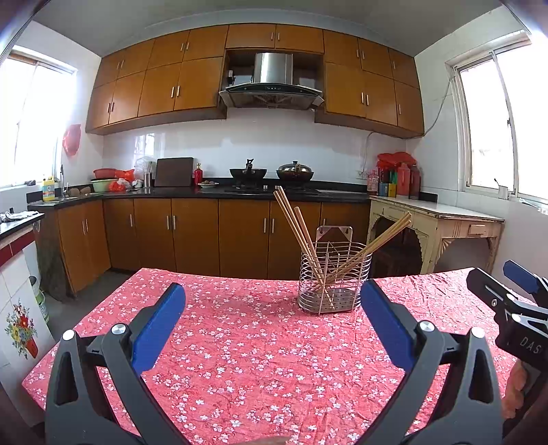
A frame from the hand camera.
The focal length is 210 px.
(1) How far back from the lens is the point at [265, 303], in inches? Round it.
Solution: 17 in.
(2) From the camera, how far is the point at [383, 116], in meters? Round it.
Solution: 1.53 m.
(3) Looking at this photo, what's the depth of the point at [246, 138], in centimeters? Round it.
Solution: 188 cm.
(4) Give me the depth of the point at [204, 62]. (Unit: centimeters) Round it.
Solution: 137 cm.
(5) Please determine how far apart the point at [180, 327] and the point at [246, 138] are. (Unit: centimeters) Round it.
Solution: 185 cm.
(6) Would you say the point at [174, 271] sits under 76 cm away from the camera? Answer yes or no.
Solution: No.
